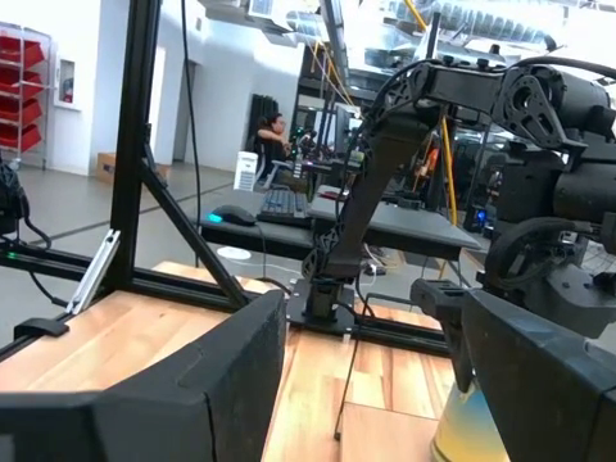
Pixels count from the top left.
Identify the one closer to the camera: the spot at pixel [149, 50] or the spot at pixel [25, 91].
The spot at pixel [149, 50].

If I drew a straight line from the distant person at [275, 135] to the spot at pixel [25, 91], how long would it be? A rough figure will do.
~280 cm.

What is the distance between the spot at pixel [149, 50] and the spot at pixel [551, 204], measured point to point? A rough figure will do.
~63 cm.

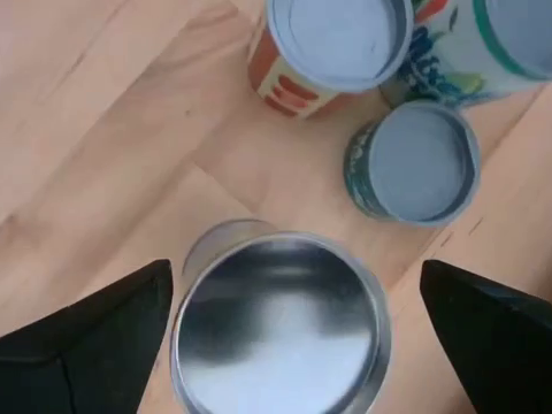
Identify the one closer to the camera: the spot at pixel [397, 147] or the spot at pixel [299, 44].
The spot at pixel [299, 44].

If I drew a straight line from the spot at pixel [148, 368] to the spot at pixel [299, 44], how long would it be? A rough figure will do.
~13 cm.

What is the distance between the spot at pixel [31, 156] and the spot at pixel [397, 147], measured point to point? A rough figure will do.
~18 cm.

